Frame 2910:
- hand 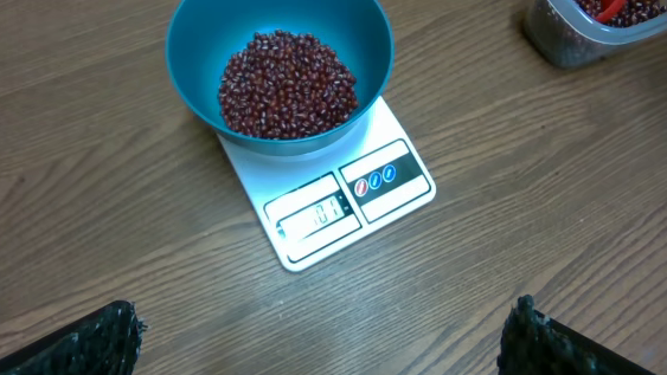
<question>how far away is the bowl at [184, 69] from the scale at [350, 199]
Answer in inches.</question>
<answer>Close to 6.6 inches.</answer>
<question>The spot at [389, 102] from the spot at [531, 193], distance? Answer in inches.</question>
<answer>Approximately 6.4 inches.</answer>
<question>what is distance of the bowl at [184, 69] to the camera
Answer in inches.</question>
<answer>11.3 inches from the camera.</answer>
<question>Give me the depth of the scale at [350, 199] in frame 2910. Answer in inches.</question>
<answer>It's 13.1 inches away.</answer>
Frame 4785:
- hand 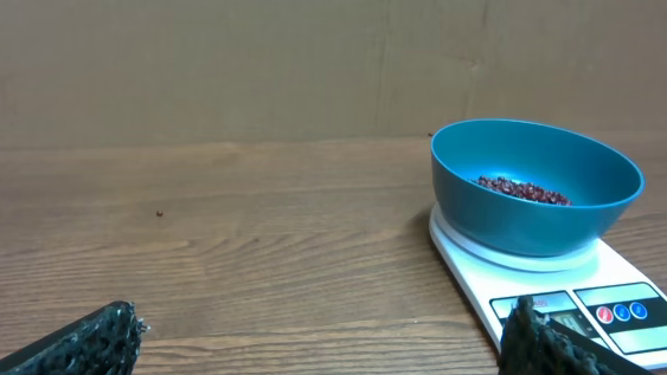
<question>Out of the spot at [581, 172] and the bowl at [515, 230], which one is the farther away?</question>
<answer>I'd go with the spot at [581, 172].</answer>
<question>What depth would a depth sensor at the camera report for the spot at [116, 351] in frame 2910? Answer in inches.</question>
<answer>The camera is 3.4 inches from the spot at [116, 351] in frame 2910.</answer>
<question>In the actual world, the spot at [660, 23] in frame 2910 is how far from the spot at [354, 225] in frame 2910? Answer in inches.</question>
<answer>Looks like 13.6 inches.</answer>
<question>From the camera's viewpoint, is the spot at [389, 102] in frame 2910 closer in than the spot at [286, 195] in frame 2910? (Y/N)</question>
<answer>N.</answer>
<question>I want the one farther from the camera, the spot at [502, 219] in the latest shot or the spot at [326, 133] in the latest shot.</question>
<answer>The spot at [326, 133] in the latest shot, I'd say.</answer>
